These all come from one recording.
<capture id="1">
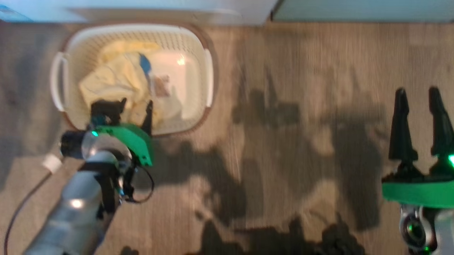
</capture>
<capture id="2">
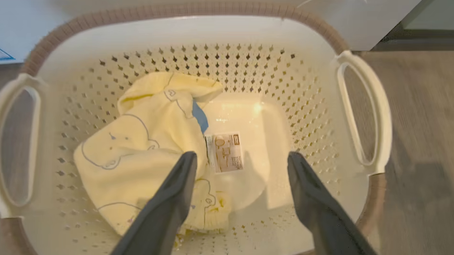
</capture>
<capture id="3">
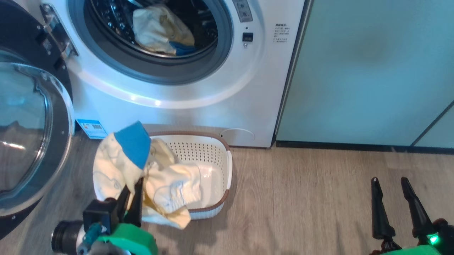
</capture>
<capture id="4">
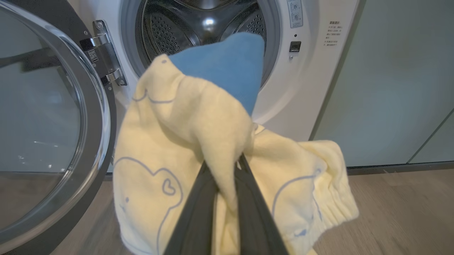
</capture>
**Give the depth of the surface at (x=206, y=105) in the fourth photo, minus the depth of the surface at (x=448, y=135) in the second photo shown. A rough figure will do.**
-31 cm

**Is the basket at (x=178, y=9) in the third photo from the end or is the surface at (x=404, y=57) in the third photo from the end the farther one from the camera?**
the surface at (x=404, y=57) in the third photo from the end

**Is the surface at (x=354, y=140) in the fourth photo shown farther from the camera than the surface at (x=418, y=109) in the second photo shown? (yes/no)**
yes

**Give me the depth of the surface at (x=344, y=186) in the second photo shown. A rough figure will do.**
about 19 cm

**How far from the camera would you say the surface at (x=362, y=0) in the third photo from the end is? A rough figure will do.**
about 27 cm

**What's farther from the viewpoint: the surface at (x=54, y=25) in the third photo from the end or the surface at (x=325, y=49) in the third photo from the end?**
the surface at (x=54, y=25) in the third photo from the end

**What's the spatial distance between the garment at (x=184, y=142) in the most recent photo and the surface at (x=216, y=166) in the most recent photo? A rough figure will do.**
about 3 cm

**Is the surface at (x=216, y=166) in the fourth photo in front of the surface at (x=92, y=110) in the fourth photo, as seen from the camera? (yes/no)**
yes

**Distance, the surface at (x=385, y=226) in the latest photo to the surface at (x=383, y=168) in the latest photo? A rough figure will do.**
about 27 cm

